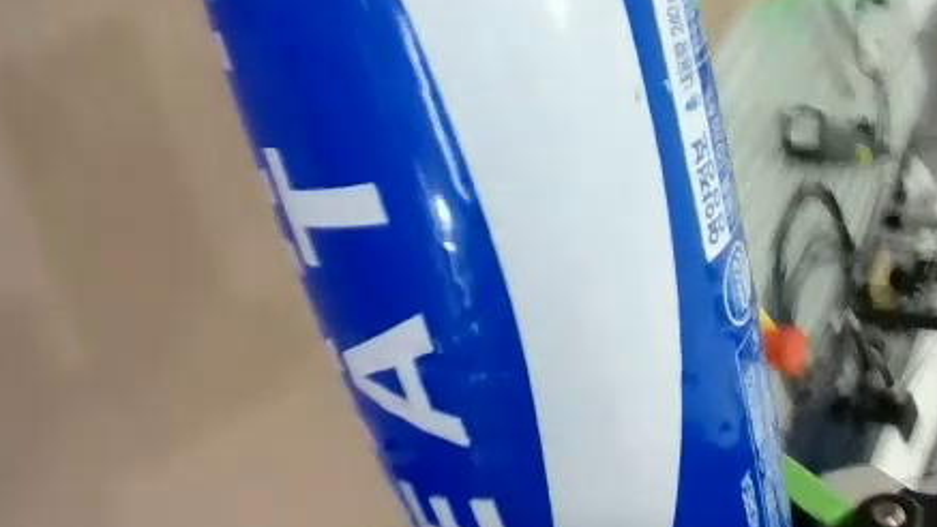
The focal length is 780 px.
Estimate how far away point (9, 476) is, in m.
0.188
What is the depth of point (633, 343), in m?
0.083
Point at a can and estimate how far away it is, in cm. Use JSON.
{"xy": [455, 11], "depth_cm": 7.1}
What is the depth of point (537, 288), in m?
0.079
